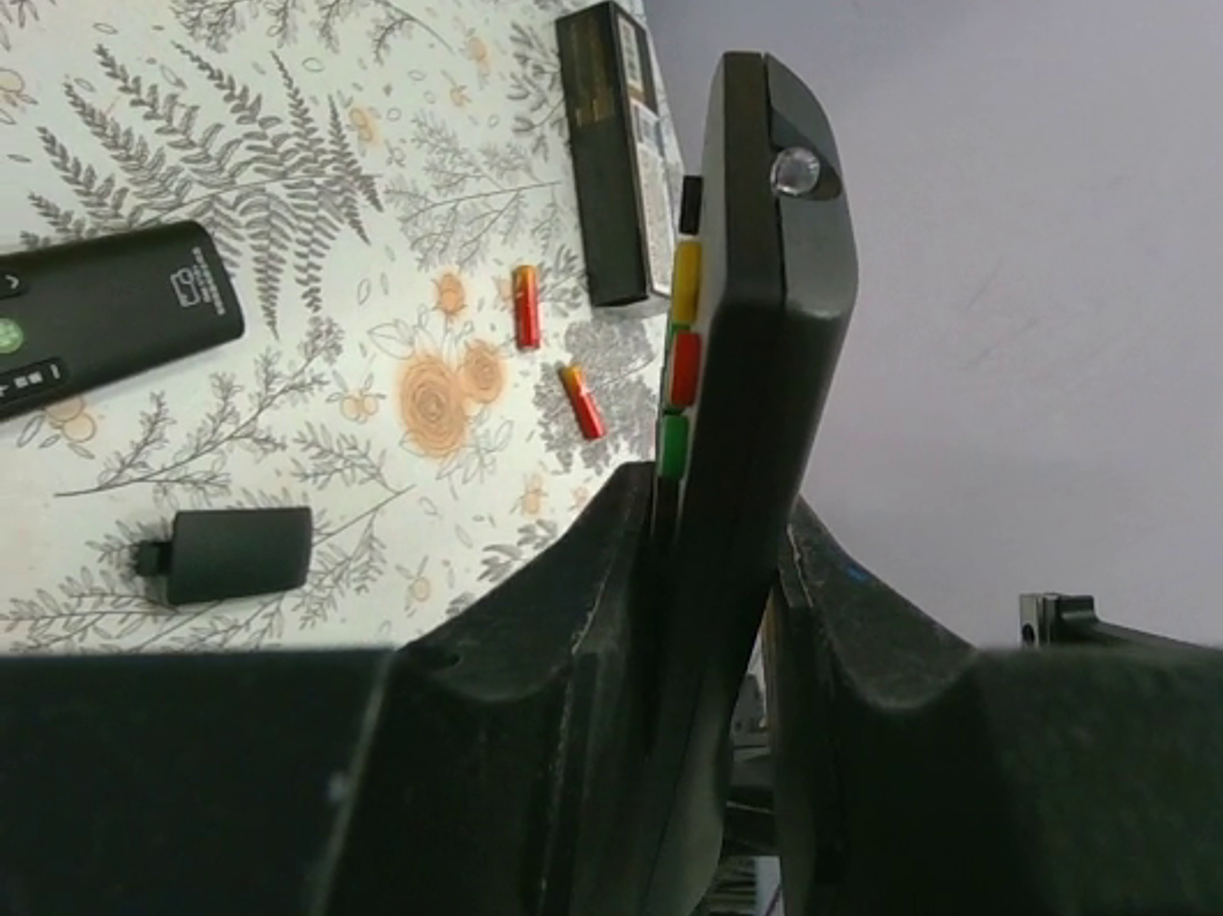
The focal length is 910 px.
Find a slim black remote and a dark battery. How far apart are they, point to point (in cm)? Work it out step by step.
Slim black remote: pixel (104, 308), depth ≈ 24.5 cm
Dark battery: pixel (617, 144), depth ≈ 53.5 cm
Gap across the image ≈ 16.2 cm
Depth gap = 53.5 - 24.5 = 29.0 cm
Total distance = sqrt(gap across the image^2 + depth gap^2) = sqrt(16.2^2 + 29.0^2) = 33.2 cm
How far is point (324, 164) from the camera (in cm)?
35.2
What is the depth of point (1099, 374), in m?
0.692
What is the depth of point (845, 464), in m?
0.773
